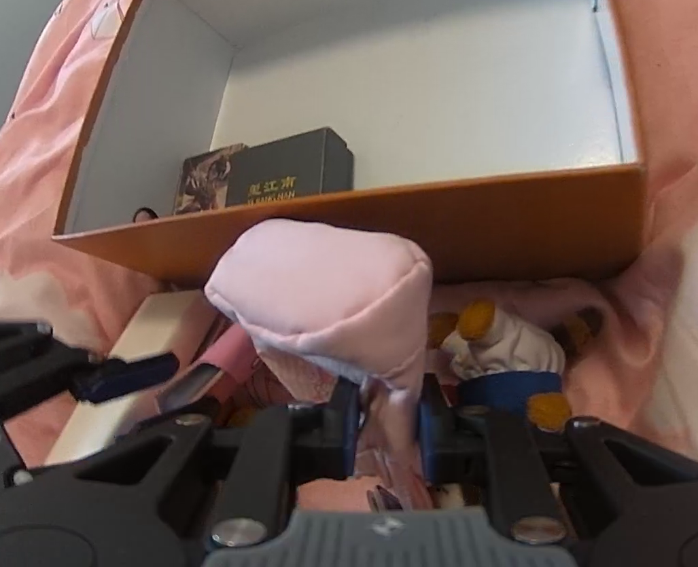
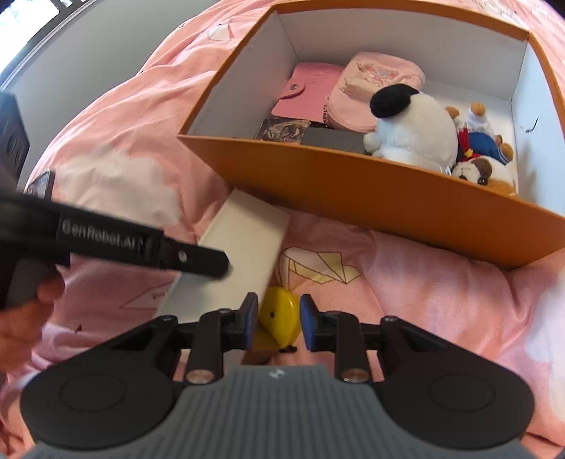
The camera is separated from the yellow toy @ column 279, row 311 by 225 mm.
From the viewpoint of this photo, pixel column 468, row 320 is 149 mm away.
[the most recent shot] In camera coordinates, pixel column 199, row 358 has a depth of 65 mm.
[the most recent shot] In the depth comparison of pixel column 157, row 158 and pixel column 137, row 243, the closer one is pixel column 137, row 243.
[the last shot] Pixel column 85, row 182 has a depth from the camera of 215 mm.
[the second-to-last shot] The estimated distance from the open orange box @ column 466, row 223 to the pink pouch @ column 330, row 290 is 76 mm.
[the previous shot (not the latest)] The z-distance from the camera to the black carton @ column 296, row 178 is 287 mm.
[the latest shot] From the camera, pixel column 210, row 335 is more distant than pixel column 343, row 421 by 42 mm.
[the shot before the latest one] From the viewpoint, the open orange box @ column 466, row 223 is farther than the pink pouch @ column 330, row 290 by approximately 56 mm.
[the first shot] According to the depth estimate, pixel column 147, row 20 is 317 mm from the camera.
